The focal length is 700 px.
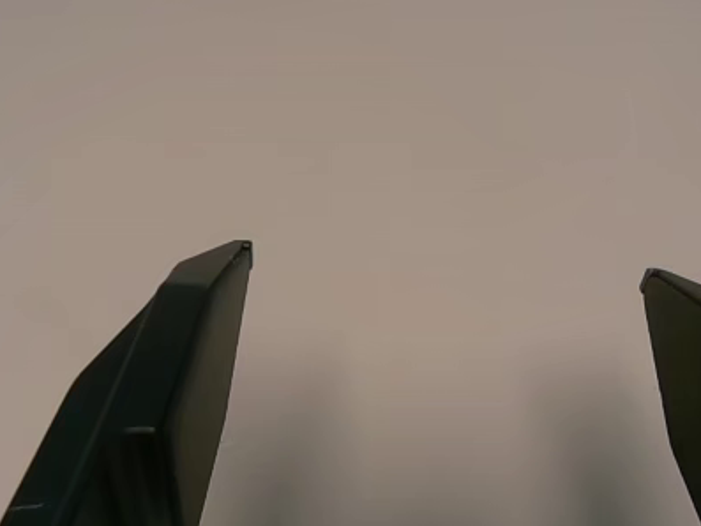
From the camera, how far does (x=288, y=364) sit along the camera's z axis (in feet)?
0.613

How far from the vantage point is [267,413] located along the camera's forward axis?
0.591 feet

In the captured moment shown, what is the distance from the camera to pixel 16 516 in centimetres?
6.8

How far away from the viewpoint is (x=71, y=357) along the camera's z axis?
19.1cm

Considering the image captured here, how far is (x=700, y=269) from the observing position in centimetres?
19.2

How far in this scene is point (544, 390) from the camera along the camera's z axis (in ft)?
0.579

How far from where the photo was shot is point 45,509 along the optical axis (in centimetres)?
6.9

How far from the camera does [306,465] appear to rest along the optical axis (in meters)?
0.171
